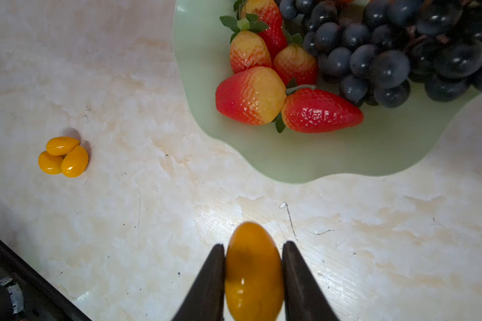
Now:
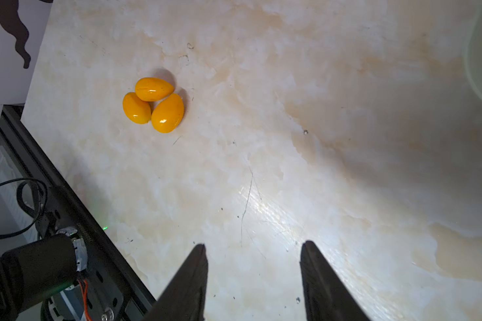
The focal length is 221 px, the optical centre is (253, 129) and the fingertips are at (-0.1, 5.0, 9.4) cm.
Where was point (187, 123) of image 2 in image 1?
[92, 166]
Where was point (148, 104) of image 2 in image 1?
[61, 157]
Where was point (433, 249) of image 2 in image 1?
[240, 212]
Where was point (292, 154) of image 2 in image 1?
[161, 173]
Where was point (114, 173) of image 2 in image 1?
[41, 220]
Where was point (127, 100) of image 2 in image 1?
[42, 158]
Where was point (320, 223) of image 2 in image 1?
[183, 215]
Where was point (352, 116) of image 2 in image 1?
[189, 140]
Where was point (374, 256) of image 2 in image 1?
[214, 228]
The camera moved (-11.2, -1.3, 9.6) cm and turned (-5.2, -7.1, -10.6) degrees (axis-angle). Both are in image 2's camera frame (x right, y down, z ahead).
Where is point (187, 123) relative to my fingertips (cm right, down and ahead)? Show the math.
Same point in image 1: (92, 166)
Lens distortion: small
Without the rotation = (92, 166) rotated by (5.2, 7.1, 10.6) degrees = (129, 118)
Shift in x = 129 - 187 = -58 px
Pixels from centre = 129 - 253 = -124 px
Depth = (focal length * move right - pixels from centre * move ahead) / shift = (221 * (-11.2) - (-124) * 9.6) / (-58) = (-2475.2 - (-1190.4)) / (-58) = -1284.8 / (-58) = 22.2 cm
Right of the camera = (x - centre x) * depth / focal length = (187 - 253) * 22.2 / 221 = -6.6 cm
Down from the camera = (y - centre y) * depth / focal length = (123 - 129) * 22.2 / 221 = -0.6 cm
From the fingertips = (right, down, depth) - fingertips = (-6.6, -0.6, 22.2) - (-0.1, 5.0, 9.4) = (-6.5, -5.6, 12.8) cm
Between the fingers? no
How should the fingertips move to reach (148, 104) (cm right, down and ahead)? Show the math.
Same point in image 1: (61, 157)
Lens distortion: small
Without the rotation = (61, 157) rotated by (5.2, 7.1, 10.6) degrees = (105, 105)
Shift in x = 105 - 148 = -43 px
Pixels from centre = 105 - 253 = -148 px
Depth = (focal length * move right - pixels from centre * move ahead) / shift = (221 * (-11.2) - (-148) * 9.6) / (-43) = (-2475.2 - (-1420.8)) / (-43) = -1054.4 / (-43) = 24.5 cm
Right of the camera: about -11.6 cm
Down from the camera: about -2.6 cm
From the fingertips = (right, down, depth) - fingertips = (-11.6, -2.6, 24.5) - (-0.1, 5.0, 9.4) = (-11.5, -7.6, 15.1) cm
Between the fingers? no
